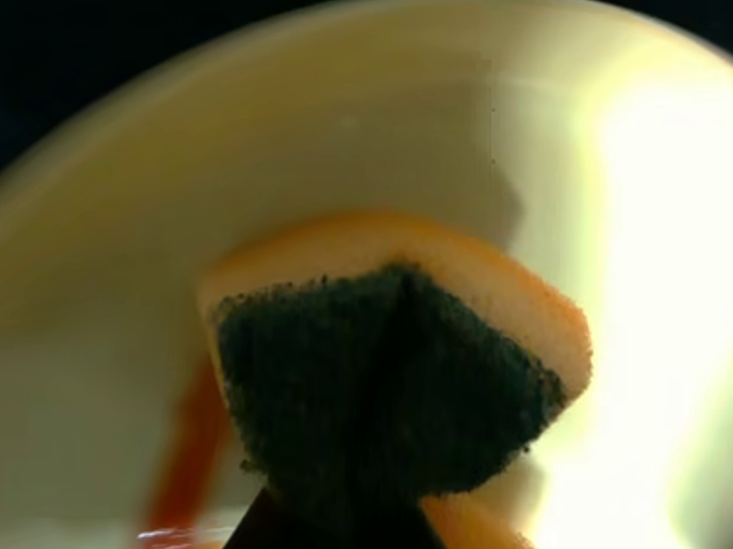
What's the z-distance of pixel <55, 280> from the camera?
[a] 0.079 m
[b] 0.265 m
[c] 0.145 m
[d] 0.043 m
[a]
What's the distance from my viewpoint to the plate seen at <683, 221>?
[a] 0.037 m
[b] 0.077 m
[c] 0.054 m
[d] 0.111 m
[d]
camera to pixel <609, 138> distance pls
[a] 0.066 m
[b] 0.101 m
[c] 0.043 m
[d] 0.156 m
[b]
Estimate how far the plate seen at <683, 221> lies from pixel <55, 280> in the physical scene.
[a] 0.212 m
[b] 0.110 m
[b]
